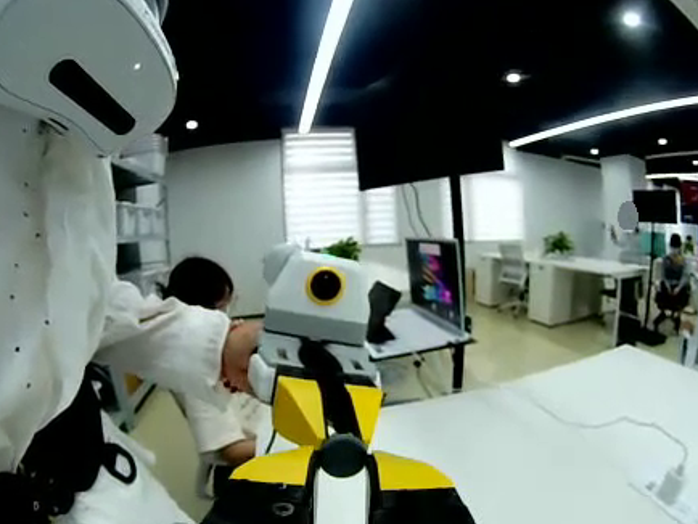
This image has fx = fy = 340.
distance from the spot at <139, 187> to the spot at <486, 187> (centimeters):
456
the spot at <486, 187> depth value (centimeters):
482
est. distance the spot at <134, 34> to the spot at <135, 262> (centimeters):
292
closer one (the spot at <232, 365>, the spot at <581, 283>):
spot at <232, 365>
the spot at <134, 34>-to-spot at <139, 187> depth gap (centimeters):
253
